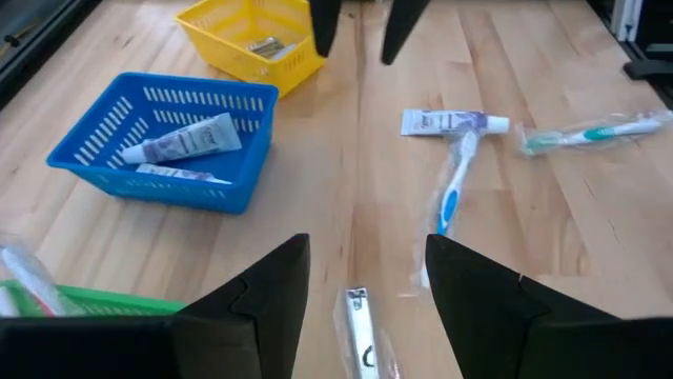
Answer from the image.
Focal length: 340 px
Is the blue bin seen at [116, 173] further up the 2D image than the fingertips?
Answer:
yes
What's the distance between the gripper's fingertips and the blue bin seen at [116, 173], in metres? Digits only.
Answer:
0.222
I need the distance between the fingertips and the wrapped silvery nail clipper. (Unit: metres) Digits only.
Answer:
0.138
